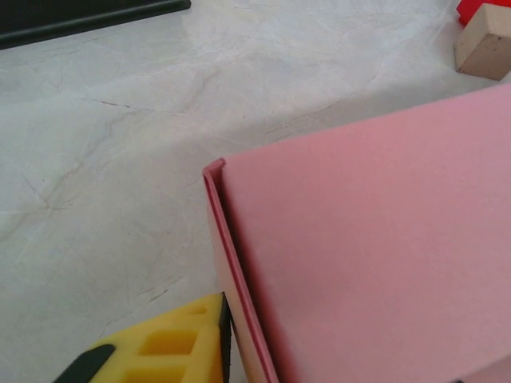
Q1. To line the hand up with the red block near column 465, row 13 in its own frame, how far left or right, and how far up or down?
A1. Right 15.6 centimeters / up 9.0 centimeters.

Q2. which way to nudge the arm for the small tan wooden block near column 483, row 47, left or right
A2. Right.

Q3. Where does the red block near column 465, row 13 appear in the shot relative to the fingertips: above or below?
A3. Above.

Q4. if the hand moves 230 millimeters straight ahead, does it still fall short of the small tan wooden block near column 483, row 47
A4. Nope.

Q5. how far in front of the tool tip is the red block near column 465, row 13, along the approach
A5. Around 19.1 centimeters.

